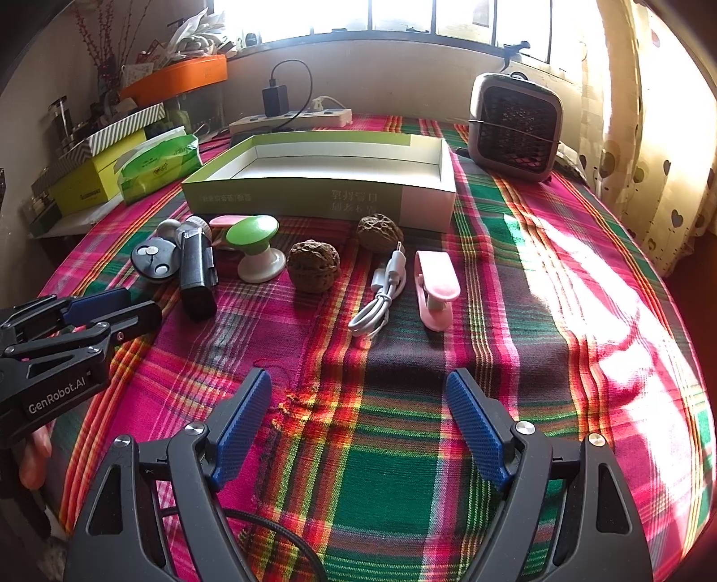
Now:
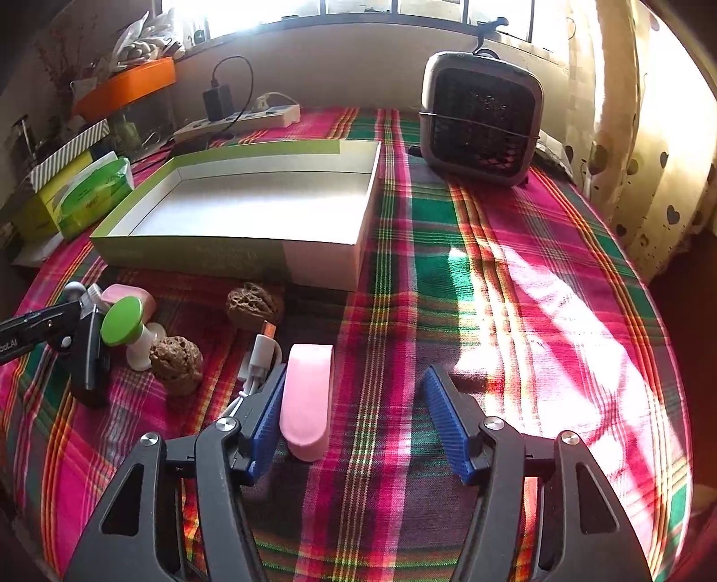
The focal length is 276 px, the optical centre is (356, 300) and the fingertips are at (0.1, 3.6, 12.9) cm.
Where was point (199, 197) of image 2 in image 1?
[284, 168]
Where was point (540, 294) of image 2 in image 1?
[569, 248]
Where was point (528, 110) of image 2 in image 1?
[552, 122]
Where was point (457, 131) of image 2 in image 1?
[498, 135]
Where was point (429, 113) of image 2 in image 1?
[477, 120]
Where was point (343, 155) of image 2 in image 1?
[412, 147]
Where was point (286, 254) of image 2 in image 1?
[402, 198]
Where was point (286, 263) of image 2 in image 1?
[400, 206]
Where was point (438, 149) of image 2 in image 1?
[483, 149]
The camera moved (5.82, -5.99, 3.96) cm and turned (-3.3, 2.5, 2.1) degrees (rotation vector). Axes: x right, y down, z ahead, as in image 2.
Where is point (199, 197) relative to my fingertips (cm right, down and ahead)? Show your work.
Same point in image 1: (284, 168)
Lens distortion: too large to triangulate
Estimated depth ≈ 23.4 cm
Right of the camera ≈ -16.0 cm
Down from the camera ≈ -10.5 cm
From the fingertips = (right, down, depth) − fingertips = (-16.0, -10.5, 23.4) − (0.1, 3.6, 12.9) = (-16.1, -14.1, 10.5) cm
Would the fingertips close on that exact spot? no
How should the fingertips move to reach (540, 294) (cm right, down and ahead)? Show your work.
Same point in image 1: (569, 248)
Lens distortion: too large to triangulate
Estimated depth ≈ 15.6 cm
Right of the camera ≈ 12.3 cm
Down from the camera ≈ -0.4 cm
From the fingertips = (right, down, depth) − fingertips = (12.3, -0.4, 15.6) − (0.1, 3.6, 12.9) = (12.2, -4.0, 2.7) cm
Would the fingertips close on that exact spot? no
